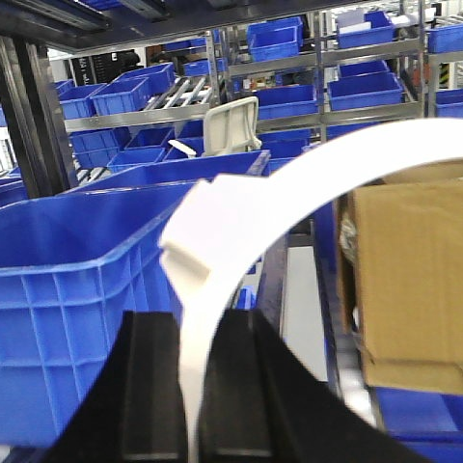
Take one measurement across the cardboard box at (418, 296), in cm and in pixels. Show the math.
Physical span ≈ 18.8 cm
Edges: (418, 183), (418, 388)
Span in pixels = 388 − 183 = 205 px
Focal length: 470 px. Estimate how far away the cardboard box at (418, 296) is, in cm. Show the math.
Distance from the camera = focal length × physical span ÷ span in pixels = 470 × 18.8 ÷ 205 = 43.1 cm
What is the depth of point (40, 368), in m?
0.388
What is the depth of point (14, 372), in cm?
39.5
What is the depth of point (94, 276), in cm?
36.3
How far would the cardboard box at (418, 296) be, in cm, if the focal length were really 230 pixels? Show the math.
Distance from the camera = focal length × physical span ÷ span in pixels = 230 × 18.8 ÷ 205 = 21.1 cm
